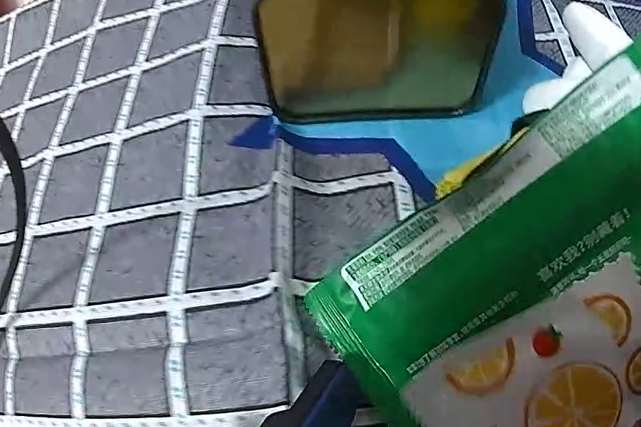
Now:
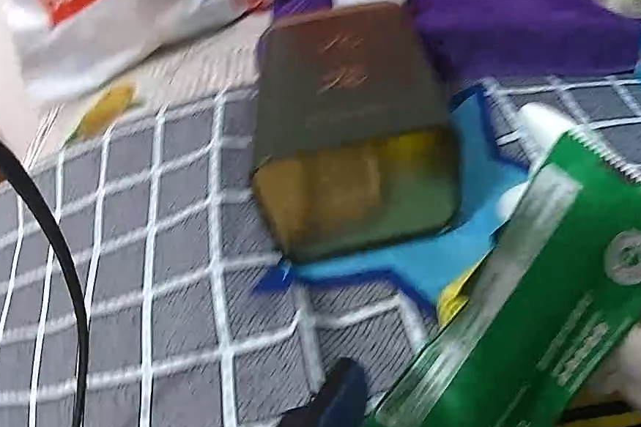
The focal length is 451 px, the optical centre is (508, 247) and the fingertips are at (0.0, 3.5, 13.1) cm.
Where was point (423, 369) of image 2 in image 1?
[408, 237]
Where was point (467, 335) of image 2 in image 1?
[470, 212]
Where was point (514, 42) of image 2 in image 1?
out of view
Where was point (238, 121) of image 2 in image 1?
out of view
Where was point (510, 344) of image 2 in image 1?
[514, 239]
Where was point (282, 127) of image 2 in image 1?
out of view
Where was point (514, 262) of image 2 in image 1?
[551, 148]
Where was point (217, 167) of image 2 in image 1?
[223, 9]
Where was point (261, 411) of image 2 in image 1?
[214, 278]
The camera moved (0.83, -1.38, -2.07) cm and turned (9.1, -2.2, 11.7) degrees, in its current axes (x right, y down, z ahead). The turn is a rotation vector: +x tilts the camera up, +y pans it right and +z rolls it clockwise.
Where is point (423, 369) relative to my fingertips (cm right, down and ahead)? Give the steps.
In image 1: (408, 237)
Lens distortion: too large to triangulate
Estimated depth ≈ 13.3 cm
Right of the camera = (x - centre x) · depth / focal length = (423 - 508) · 13.3 / 451 = -2.5 cm
Down from the camera = (y - centre y) · depth / focal length = (369 - 247) · 13.3 / 451 = 3.6 cm
From the fingertips = (right, down, depth) - fingertips = (-2.5, 3.6, 13.3) - (0.0, 3.5, 13.1) = (-2.5, 0.1, 0.2) cm
Would closing now pinch that exact spot? maybe
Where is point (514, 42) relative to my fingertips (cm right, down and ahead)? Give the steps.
In image 1: out of view, so can't triangulate
Estimated depth ≈ 25.7 cm
Right of the camera ≈ 0.4 cm
Down from the camera ≈ -12.7 cm
From the fingertips = (right, down, depth) - fingertips = (0.4, -12.7, 25.7) - (0.0, 3.5, 13.1) = (0.4, -16.2, 12.6) cm
Would closing now pinch that exact spot? no
